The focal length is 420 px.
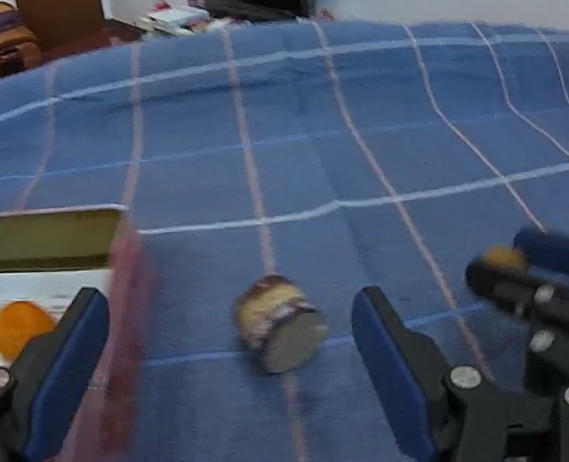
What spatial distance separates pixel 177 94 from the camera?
0.347 meters

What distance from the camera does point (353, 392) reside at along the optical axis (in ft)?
0.565

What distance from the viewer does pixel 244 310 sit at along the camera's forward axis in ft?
0.586

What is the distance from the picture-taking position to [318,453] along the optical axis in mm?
152

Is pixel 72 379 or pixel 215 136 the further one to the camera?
pixel 215 136

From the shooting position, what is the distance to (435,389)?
0.078m

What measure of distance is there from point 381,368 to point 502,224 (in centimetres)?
19.1

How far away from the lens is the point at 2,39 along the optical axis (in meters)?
2.346

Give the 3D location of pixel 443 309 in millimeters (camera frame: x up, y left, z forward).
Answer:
(-41, -81, 202)

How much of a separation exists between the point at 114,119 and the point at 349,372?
29.1 centimetres

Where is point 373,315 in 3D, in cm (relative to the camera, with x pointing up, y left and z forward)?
(-2.2, -2.3, 10.4)

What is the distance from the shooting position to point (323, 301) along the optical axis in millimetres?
210

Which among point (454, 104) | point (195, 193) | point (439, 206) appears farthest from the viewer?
point (454, 104)

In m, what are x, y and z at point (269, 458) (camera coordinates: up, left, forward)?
(-0.091, 0.003, 0.151)

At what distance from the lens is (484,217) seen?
0.251 m

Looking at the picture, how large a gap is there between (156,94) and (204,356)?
25.0cm

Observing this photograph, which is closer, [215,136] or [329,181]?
[329,181]

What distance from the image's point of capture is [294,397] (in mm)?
172

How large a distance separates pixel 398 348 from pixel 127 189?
24.9cm

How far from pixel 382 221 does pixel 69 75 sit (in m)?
0.316

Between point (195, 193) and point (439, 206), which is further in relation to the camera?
point (195, 193)

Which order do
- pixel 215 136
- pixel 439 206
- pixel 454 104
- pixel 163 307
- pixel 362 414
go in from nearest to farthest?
pixel 362 414
pixel 163 307
pixel 439 206
pixel 215 136
pixel 454 104

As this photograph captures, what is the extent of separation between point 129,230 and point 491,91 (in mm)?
359
